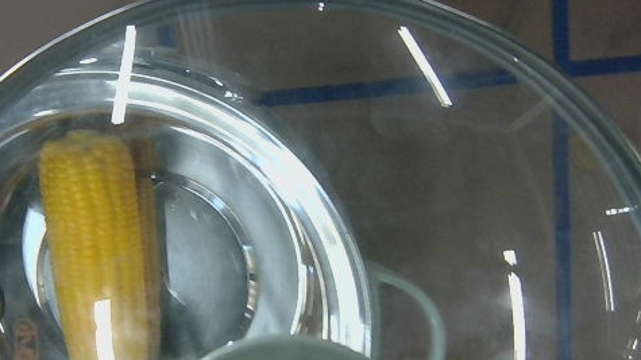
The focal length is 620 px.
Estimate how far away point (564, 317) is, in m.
0.41
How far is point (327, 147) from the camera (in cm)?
40.3
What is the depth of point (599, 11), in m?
0.38
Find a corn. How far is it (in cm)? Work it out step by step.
Location: (93, 197)
Opposite edges: (57, 294), (157, 280)
Span in the image = sqrt((157 - 57)**2 + (294 - 280)**2) = 101 px
Real span ~ 4.3 cm
Distance from the camera = focal length * real span / span in the image = 620 * 4.3 / 101 = 26.4 cm
